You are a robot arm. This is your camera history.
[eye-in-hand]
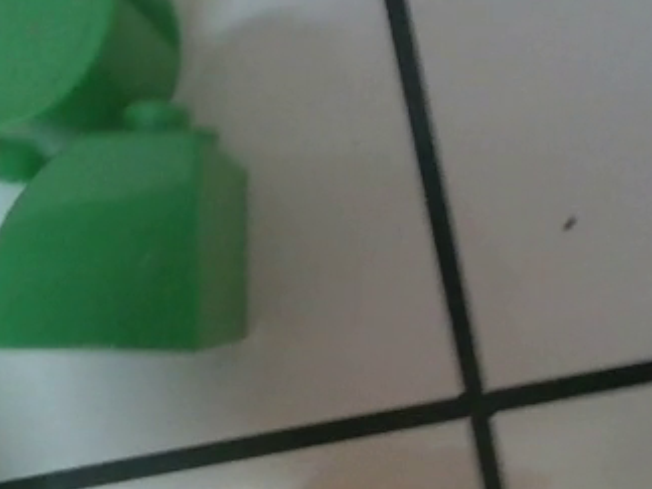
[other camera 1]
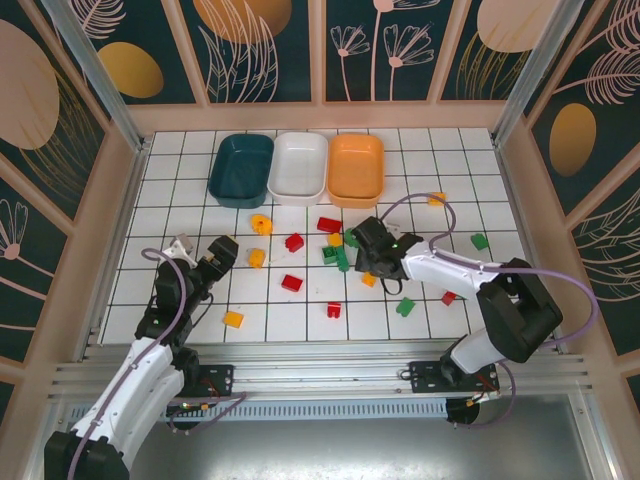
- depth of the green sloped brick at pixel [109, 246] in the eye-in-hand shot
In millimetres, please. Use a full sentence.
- The camera sees the green sloped brick at pixel [109, 246] in the eye-in-hand shot at a depth of 104 mm.
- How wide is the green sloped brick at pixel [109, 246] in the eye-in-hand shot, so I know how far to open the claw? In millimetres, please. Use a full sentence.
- The green sloped brick at pixel [109, 246] in the eye-in-hand shot is roughly 37 mm across.
